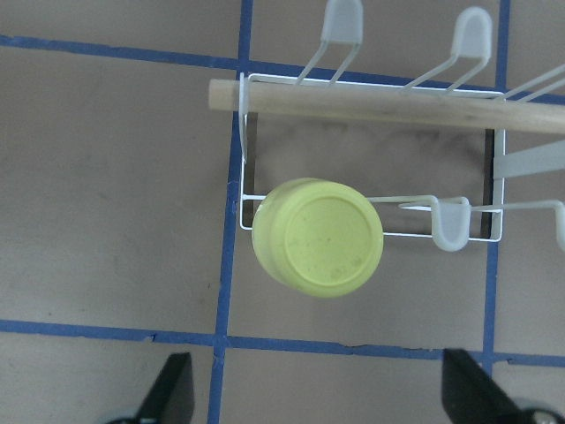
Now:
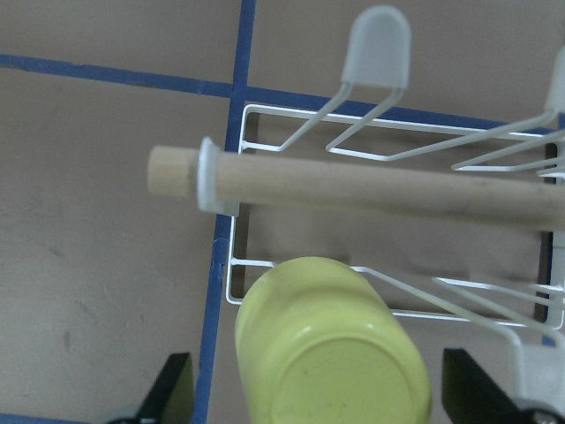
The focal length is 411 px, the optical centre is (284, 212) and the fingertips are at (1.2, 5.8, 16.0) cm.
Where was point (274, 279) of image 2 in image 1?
[280, 186]
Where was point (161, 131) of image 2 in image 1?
[183, 97]
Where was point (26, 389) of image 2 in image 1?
[83, 305]
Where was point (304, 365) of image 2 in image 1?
[304, 214]
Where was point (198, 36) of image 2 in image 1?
[208, 23]
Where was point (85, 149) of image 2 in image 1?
[123, 113]
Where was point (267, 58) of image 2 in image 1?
[264, 38]
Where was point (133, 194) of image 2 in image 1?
[163, 145]
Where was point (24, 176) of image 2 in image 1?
[75, 136]
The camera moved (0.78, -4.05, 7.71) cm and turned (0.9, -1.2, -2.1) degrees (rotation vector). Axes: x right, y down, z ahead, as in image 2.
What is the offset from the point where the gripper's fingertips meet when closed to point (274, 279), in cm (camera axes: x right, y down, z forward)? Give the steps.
In image 1: (280, 186)
Lens distortion: small
With the camera's turn undone = (280, 186) rotated by (-0.9, 1.2, 2.1) degrees = (289, 193)
Disparity in y = 193 - 279 = -86 px
Pixels from centre = 193 - 212 = -19 px
Depth = (focal length * move down - pixels from centre * move ahead) / disparity = (411 * (-4.05) - (-19) * 7.71) / (-86) = (-1664.55 - (-146.49)) / (-86) = -1518.06 / (-86) = 17.7 cm
Right of the camera = (x - centre x) * depth / focal length = (274 - 284) * 17.7 / 411 = -0.4 cm
Down from the camera = (y - centre y) * depth / focal length = (279 - 212) * 17.7 / 411 = 2.9 cm
From the fingertips = (right, down, depth) - fingertips = (-0.4, 2.9, 17.7) - (1.2, 5.8, 16.0) = (-1.6, -2.9, 1.7) cm
If I closed now, would that point be between the fingertips? no
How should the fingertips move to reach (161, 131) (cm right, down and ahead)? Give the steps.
In image 1: (183, 97)
Lens distortion: small
With the camera's turn undone = (183, 97) rotated by (-0.9, 1.2, 2.1) degrees = (197, 101)
Disparity in x = 197 - 161 = 36 px
Pixels from centre = 197 - 284 = -87 px
Depth = (focal length * move right - pixels from centre * move ahead) / disparity = (411 * 0.78 - (-87) * 7.71) / 36 = (320.58 - (-670.77)) / 36 = 991.35 / 36 = 27.5 cm
Right of the camera = (x - centre x) * depth / focal length = (161 - 284) * 27.5 / 411 = -8.2 cm
Down from the camera = (y - centre y) * depth / focal length = (131 - 212) * 27.5 / 411 = -5.4 cm
From the fingertips = (right, down, depth) - fingertips = (-8.2, -5.4, 27.5) - (1.2, 5.8, 16.0) = (-9.4, -11.2, 11.5) cm
If I closed now, would that point be between the fingertips? no
